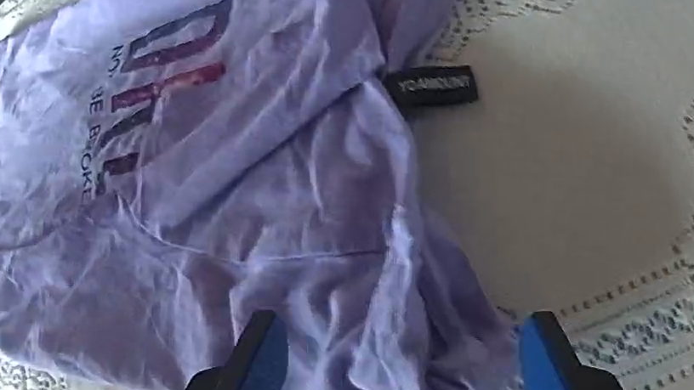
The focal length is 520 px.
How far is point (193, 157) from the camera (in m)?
0.22
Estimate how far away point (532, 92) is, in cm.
18.3
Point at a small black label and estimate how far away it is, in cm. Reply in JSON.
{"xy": [433, 89], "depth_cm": 18.6}
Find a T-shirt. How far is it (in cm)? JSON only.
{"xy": [212, 149], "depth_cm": 21.8}
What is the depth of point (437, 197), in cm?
18.4
